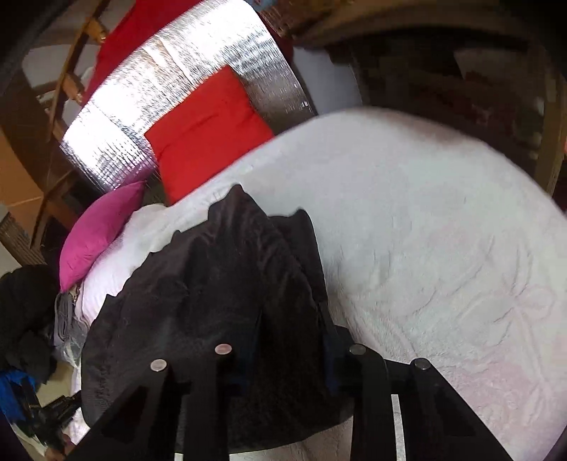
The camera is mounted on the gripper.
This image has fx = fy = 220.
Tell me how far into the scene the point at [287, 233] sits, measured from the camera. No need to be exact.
roughly 20 cm
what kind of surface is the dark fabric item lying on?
A bed with a pale cover
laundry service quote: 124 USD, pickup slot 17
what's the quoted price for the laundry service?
The laundry service quote is 124 USD.
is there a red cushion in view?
Yes, there is a red cushion in view.
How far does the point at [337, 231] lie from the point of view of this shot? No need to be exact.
roughly 23 cm
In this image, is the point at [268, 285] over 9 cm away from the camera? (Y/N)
Y
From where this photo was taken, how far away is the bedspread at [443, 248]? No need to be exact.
roughly 16 cm
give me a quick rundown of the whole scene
A bed with a pale, faintly patterned cover fills much of the view, with a dark fabric item lying on it near the gripper. Red and pink cushions and a shiny silver item sit toward the far end. Wooden furniture is visible in the background.
